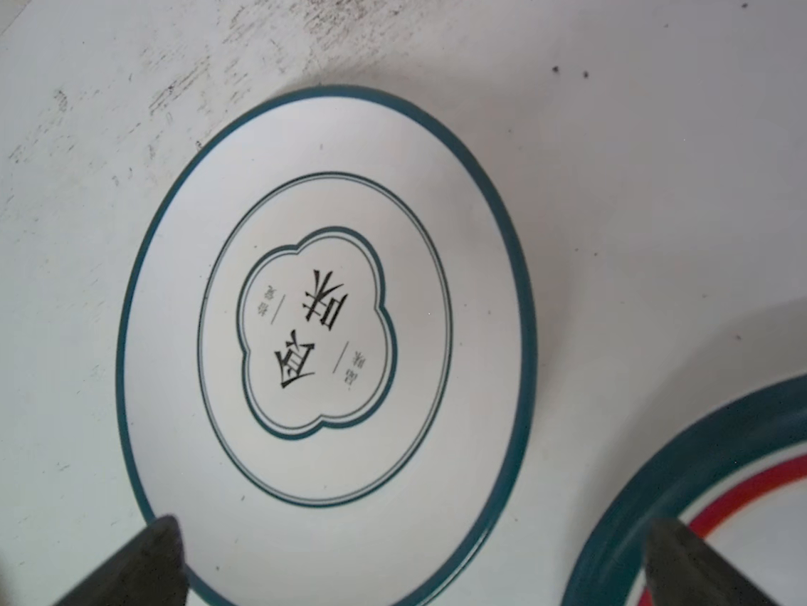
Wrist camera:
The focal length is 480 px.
The teal-rimmed white plate located at (327, 342) is located 100 millimeters from the end effector's fingertips.
